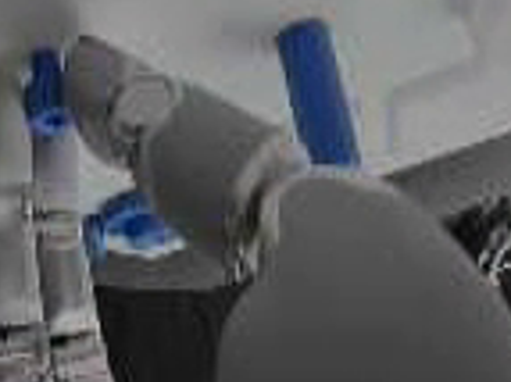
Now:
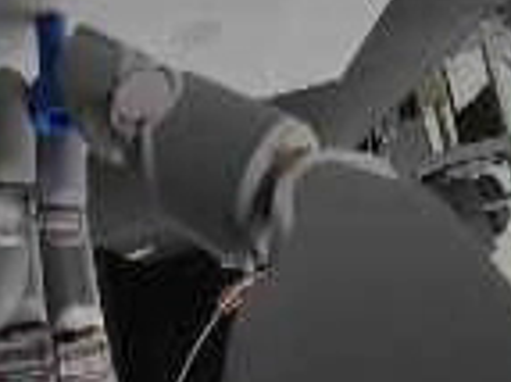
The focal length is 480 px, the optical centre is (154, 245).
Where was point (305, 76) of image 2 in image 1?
out of view
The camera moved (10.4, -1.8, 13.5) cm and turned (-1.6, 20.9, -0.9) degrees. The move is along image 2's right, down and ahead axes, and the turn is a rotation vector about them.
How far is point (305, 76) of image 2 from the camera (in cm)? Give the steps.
Match in image 1: out of view, so can't triangulate
Estimated depth ≈ 23.5 cm
